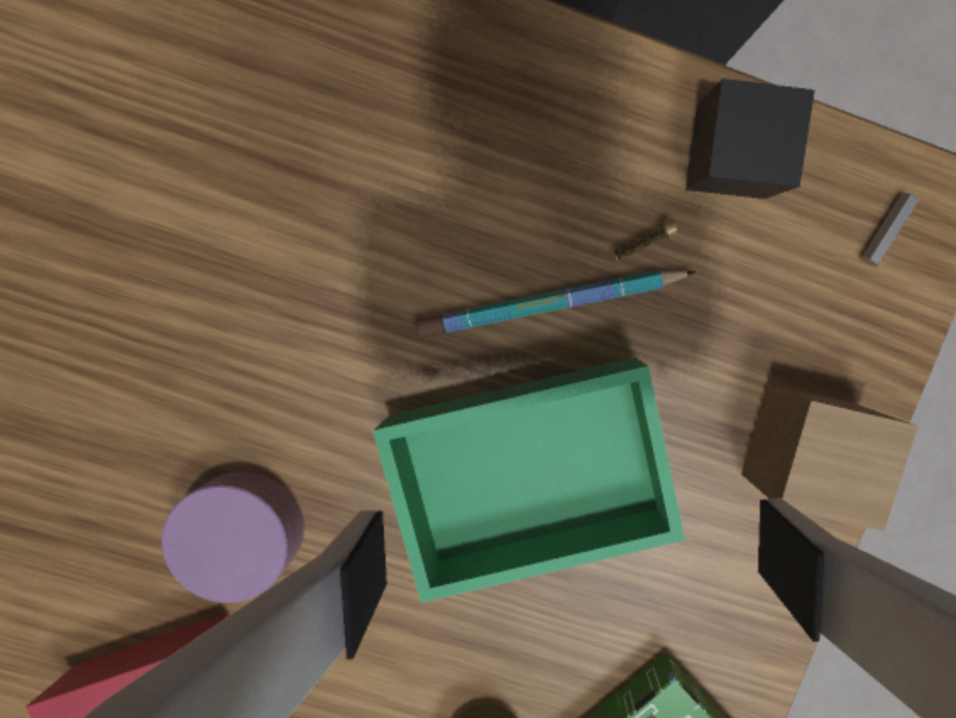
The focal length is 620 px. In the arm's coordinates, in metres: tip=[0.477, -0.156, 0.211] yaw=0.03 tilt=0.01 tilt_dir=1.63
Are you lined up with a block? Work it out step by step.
Block: pixel (750, 139)
Spot straight below the gripper: (551, 423)
Offset right in the picture: about 0.073 m
Offset up in the picture: about 0.111 m
Picture right, in the arm's axes = (cos(yaw), sin(yaw)) = (cos(0.03), sin(0.03)) = (1.000, 0.030)
Picture up, in the arm's axes = (-sin(yaw), cos(yaw)) = (-0.030, 1.000)
Move = offset right * picture right + offset up * picture up = 0.073 * (1.000, 0.030) + 0.111 * (-0.030, 1.000) = (0.070, 0.113) m
Target = tip + move = (0.477, -0.156) + (0.070, 0.113) = (0.547, -0.043) m
Length of the move = sqrt(0.070^2 + 0.113^2) = 0.133 m
Lined up (within 0.02 m)? 0.133 >= 0.02, so no
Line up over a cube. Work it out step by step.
Cube: pixel (828, 456)
Spot straight below the gripper: (551, 423)
Offset right in the picture: about 0.104 m
Offset up in the picture: about -0.006 m
Picture right, in the arm's axes = (cos(yaw), sin(yaw)) = (cos(0.03), sin(0.03)) = (1.000, 0.030)
Picture up, in the arm's axes = (-sin(yaw), cos(yaw)) = (-0.030, 1.000)
Move = offset right * picture right + offset up * picture up = 0.104 * (1.000, 0.030) + (-0.006) * (-0.030, 1.000) = (0.104, -0.003) m
Target = tip + move = (0.477, -0.156) + (0.104, -0.003) = (0.581, -0.159) m
Length of the move = sqrt(0.104^2 + (-0.003)^2) = 0.104 m
Lined up to begin with (within 0.02 m)? 0.104 >= 0.02, so no
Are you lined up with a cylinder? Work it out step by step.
Cylinder: pixel (232, 537)
Spot straight below the gripper: (551, 423)
Offset right in the picture: about -0.131 m
Offset up in the picture: about -0.041 m
Picture right, in the arm's axes = (cos(yaw), sin(yaw)) = (cos(0.03), sin(0.03)) = (1.000, 0.030)
Picture up, in the arm's axes = (-sin(yaw), cos(yaw)) = (-0.030, 1.000)
Move = offset right * picture right + offset up * picture up = -0.131 * (1.000, 0.030) + (-0.041) * (-0.030, 1.000) = (-0.130, -0.045) m
Target = tip + move = (0.477, -0.156) + (-0.130, -0.045) = (0.347, -0.201) m
Length of the move = sqrt((-0.130)^2 + (-0.045)^2) = 0.138 m
Lined up (within 0.02 m)? 0.138 >= 0.02, so no
